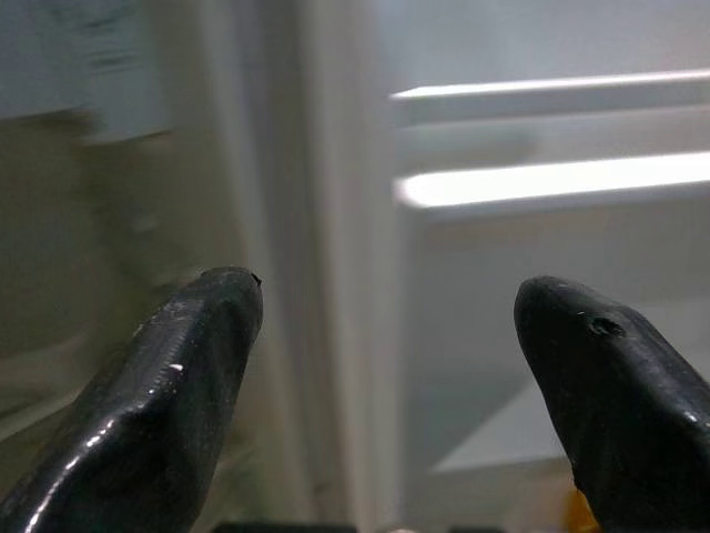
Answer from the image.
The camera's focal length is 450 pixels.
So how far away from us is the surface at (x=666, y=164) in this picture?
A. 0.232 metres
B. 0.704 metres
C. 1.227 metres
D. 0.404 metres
A

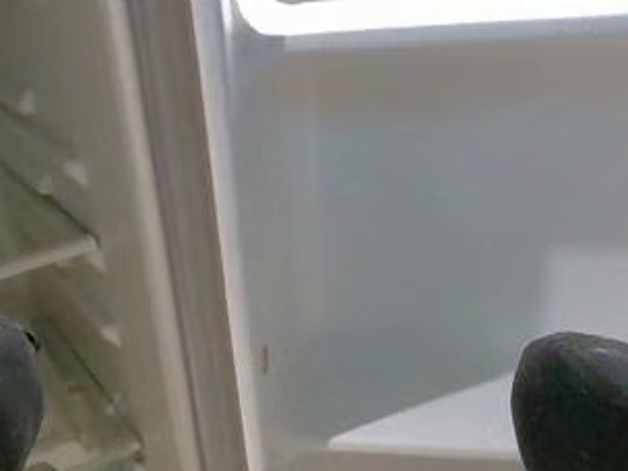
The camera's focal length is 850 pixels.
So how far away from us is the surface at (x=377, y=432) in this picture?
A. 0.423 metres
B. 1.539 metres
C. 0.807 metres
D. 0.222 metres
A

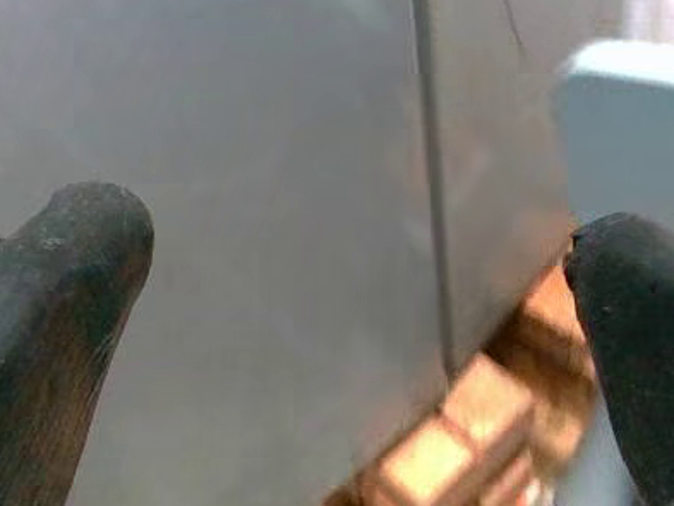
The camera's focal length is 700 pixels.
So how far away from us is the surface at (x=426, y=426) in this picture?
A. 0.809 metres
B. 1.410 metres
A

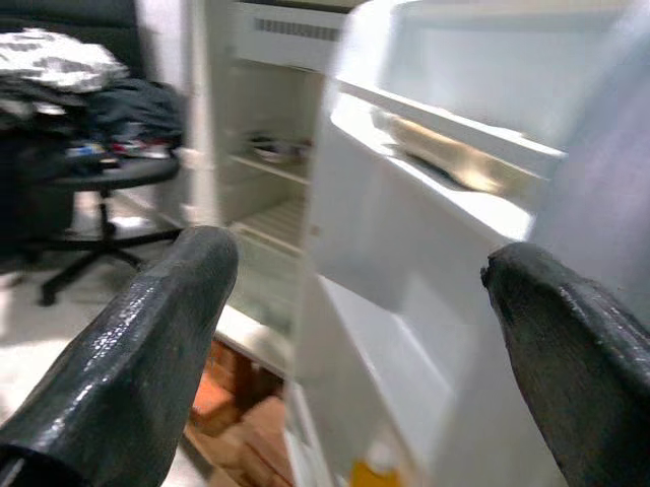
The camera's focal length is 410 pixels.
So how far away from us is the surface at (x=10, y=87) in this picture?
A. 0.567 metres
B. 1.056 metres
B

